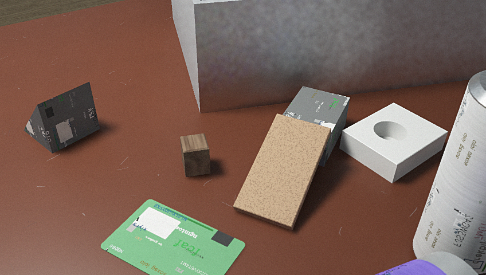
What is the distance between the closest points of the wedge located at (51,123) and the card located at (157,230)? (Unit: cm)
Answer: 10.4 centimetres.
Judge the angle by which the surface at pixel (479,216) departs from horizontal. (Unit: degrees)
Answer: 90 degrees.
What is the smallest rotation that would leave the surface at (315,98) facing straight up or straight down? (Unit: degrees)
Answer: 0 degrees.
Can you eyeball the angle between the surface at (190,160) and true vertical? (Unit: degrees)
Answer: 0 degrees.
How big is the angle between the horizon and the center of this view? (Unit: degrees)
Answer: 38 degrees.
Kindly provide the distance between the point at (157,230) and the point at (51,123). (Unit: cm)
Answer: 13.6 centimetres.
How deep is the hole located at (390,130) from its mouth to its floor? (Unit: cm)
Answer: 1.7 centimetres.
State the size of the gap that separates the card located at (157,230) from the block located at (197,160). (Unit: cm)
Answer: 3.3 centimetres.
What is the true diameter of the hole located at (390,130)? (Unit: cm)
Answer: 2.8 centimetres.
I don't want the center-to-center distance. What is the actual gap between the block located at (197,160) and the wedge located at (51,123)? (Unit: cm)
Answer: 9.2 centimetres.
